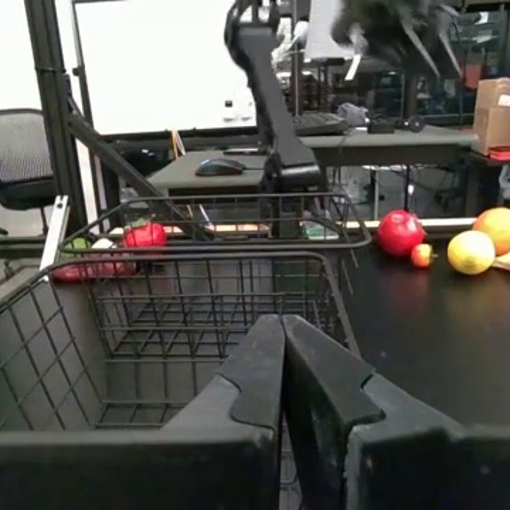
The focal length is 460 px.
Query: With zero at the image's left edge, would a horizontal ruler reading at the orange located at (500, 224) exceed one at the red fruit located at (400, 231)?
Result: Yes
Query: Should I tell a person facing the camera to turn to their right from the orange located at (500, 224) to find the red fruit located at (400, 231)?
Result: Yes
Query: To centre the yellow fruit located at (472, 252) in the photo, should the camera be panned right or left?
Result: Right
